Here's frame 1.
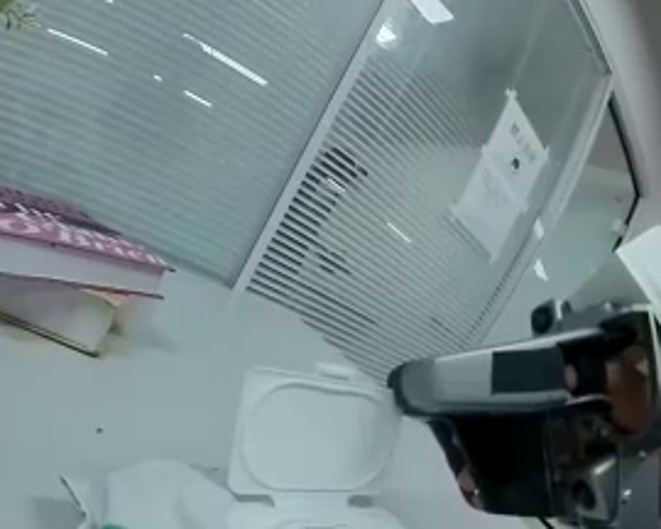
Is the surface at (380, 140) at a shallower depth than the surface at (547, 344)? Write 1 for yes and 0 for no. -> 0
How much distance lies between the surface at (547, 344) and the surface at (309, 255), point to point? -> 0.870m
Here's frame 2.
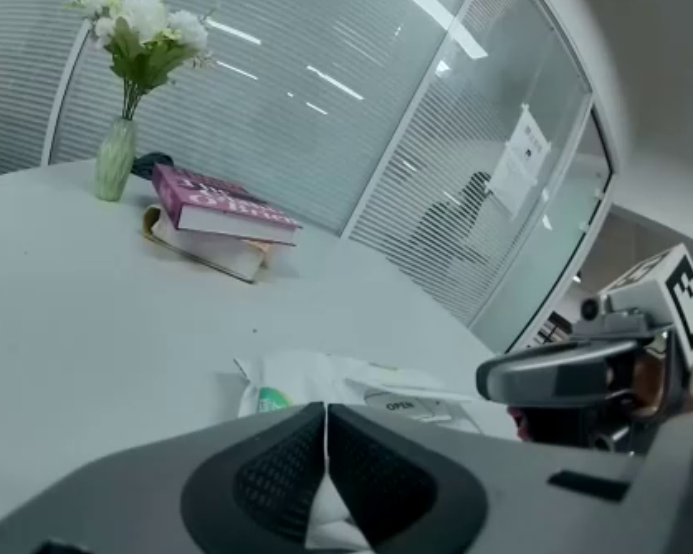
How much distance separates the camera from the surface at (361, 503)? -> 0.071m
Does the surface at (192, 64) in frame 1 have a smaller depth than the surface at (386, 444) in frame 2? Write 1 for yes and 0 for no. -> 0
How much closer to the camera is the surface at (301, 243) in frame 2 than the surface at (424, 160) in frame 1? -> 0.561m
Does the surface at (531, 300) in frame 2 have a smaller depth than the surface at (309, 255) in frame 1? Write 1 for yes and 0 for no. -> 0
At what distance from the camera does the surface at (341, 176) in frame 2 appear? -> 0.851m
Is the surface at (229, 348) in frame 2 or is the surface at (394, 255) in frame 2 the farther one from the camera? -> the surface at (394, 255) in frame 2
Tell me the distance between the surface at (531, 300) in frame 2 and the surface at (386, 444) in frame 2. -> 2.613m
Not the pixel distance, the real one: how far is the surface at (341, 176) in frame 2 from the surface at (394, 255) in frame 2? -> 0.418m
